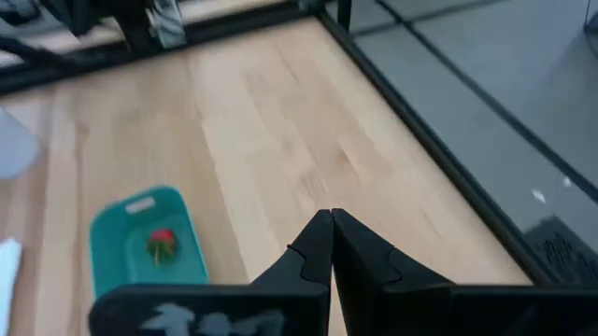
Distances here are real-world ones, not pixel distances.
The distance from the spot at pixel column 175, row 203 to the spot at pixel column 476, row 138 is 1.720 metres.
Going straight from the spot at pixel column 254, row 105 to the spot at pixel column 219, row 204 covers 0.202 metres.
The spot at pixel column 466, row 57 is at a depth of 2.062 metres.
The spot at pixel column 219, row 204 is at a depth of 0.425 metres.
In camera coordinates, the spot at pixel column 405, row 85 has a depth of 1.927 metres.
